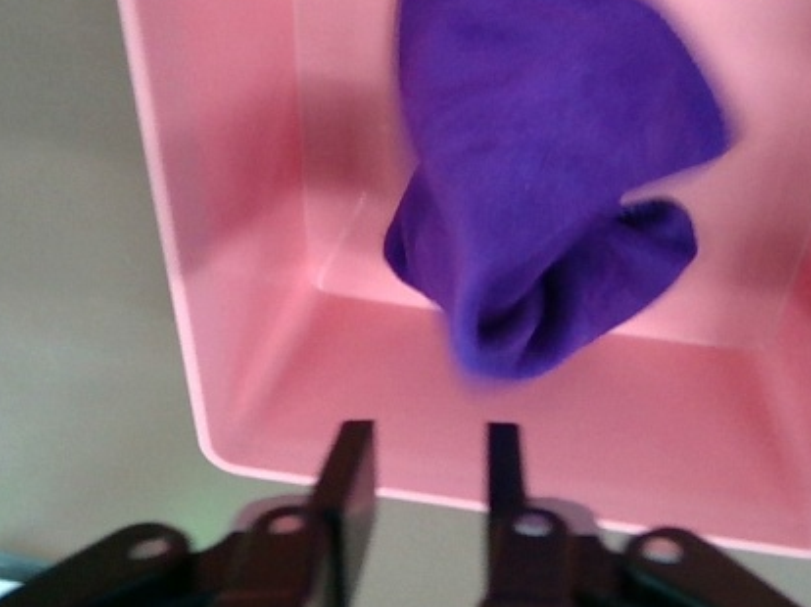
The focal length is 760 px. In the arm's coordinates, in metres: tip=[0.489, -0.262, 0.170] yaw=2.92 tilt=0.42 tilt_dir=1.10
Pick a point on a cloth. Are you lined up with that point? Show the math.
Cloth: pixel (539, 169)
Going straight down, the gripper lands at: (482, 214)
Gap right in the picture ≈ 0.018 m
Gap up in the picture ≈ 0.013 m
Picture right, in the arm's axes = (cos(yaw), sin(yaw)) = (cos(2.92), sin(2.92)) = (-0.976, 0.220)
Picture up, in the arm's axes = (-sin(yaw), cos(yaw)) = (-0.220, -0.976)
Move = gap right · picture right + gap up · picture up = 0.018 · (-0.976, 0.220) + 0.013 · (-0.220, -0.976) = (-0.020, -0.009) m
New position = tip + move = (0.489, -0.262) + (-0.020, -0.009) = (0.469, -0.271) m
Distance to move = √((-0.020)² + (-0.009)²) = 0.022 m
Lined up (within 0.02 m)? 0.022 ≥ 0.02, so no
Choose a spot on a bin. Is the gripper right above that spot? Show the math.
Bin: pixel (228, 367)
Going straight down, the gripper lands at: (482, 214)
Gap right in the picture ≈ -0.098 m
Gap up in the picture ≈ -0.069 m
Picture right, in the arm's axes = (cos(yaw), sin(yaw)) = (cos(2.92), sin(2.92)) = (-0.976, 0.220)
Picture up, in the arm's axes = (-sin(yaw), cos(yaw)) = (-0.220, -0.976)
Move = gap right · picture right + gap up · picture up = -0.098 · (-0.976, 0.220) + (-0.069) · (-0.220, -0.976) = (0.111, 0.046) m
New position = tip + move = (0.489, -0.262) + (0.111, 0.046) = (0.600, -0.216) m
Distance to move = √(0.111² + 0.046²) = 0.120 m
Lined up (within 0.02 m)? 0.120 ≥ 0.02, so no
